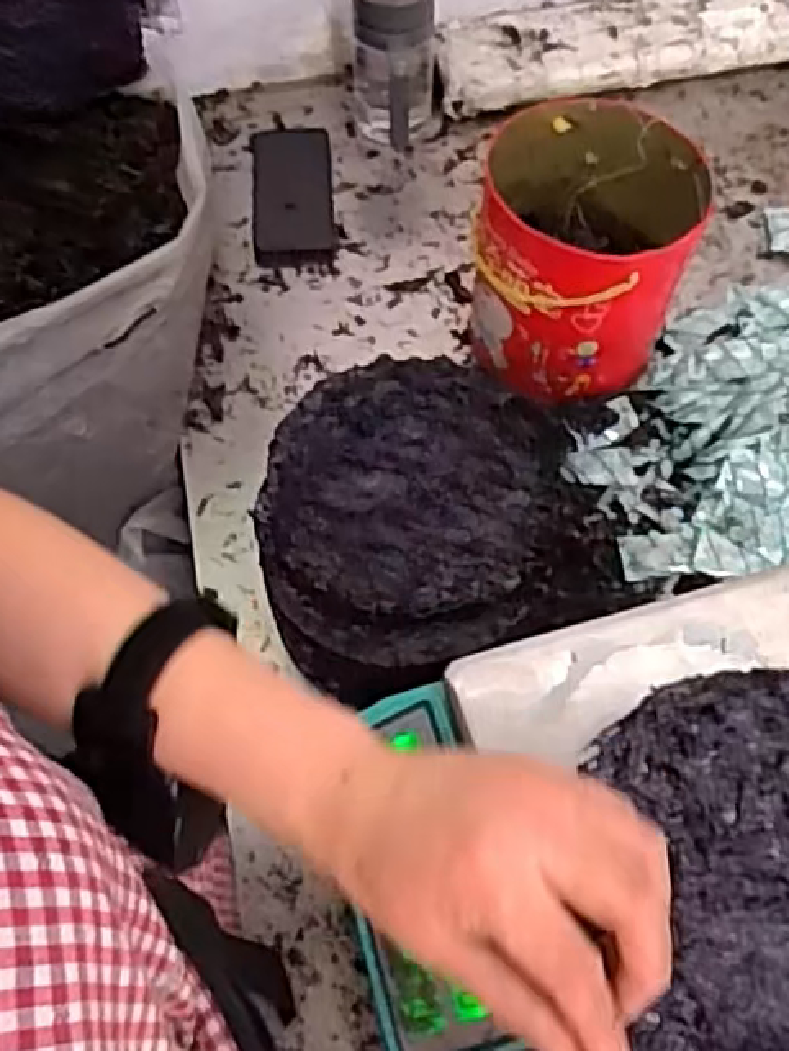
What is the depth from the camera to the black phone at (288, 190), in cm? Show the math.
Edges: (288, 129), (295, 267)
Real size across the view ≈ 13.5 cm
Size in the image = √((295 − 288)² + (267 − 129)²) = 138 px
Focal length ≈ 1010 px
Distance = focal length × real size ÷ size in the image = 1010 × 13.5 ÷ 138 = 98.8 cm
